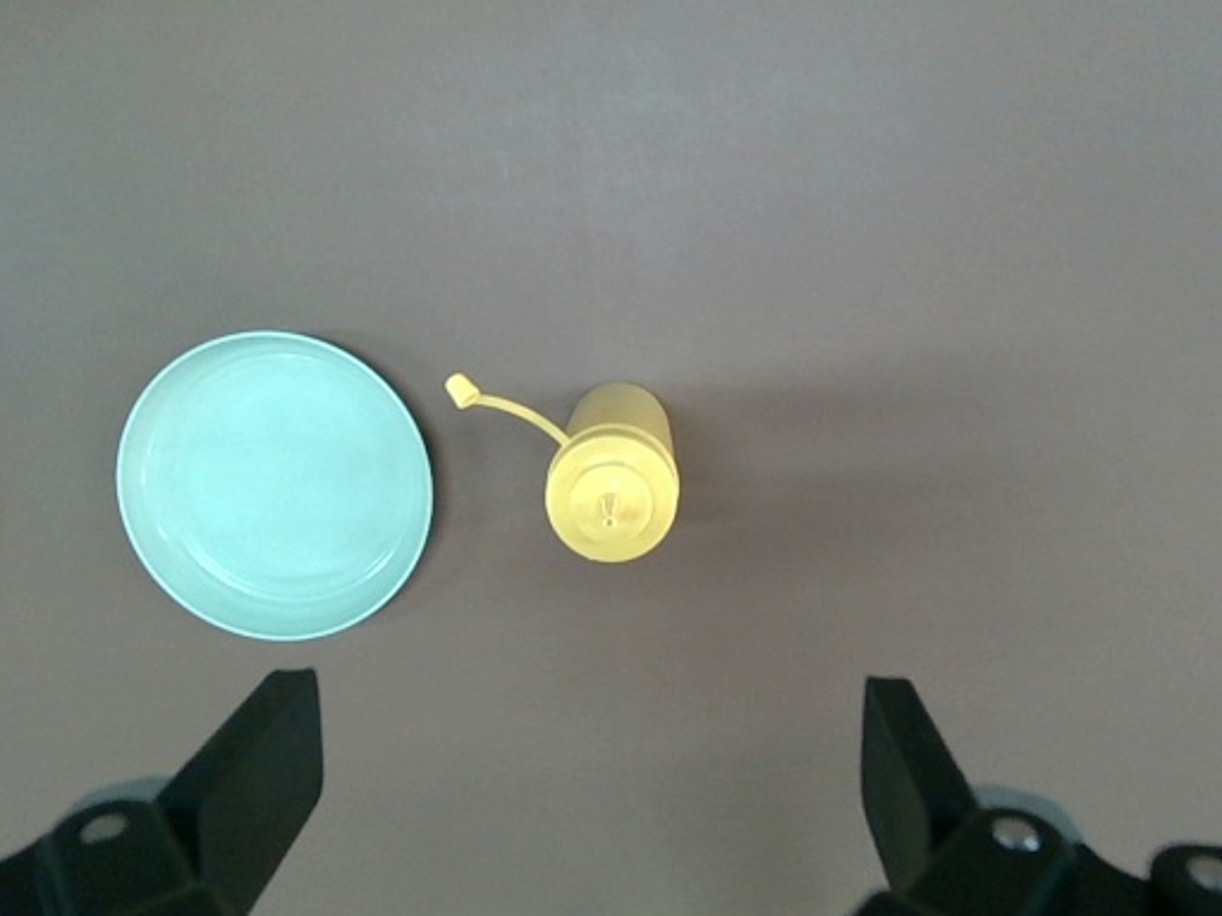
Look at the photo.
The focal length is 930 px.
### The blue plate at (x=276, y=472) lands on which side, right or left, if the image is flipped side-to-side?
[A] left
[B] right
B

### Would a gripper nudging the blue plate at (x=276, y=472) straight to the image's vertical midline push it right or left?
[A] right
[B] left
A

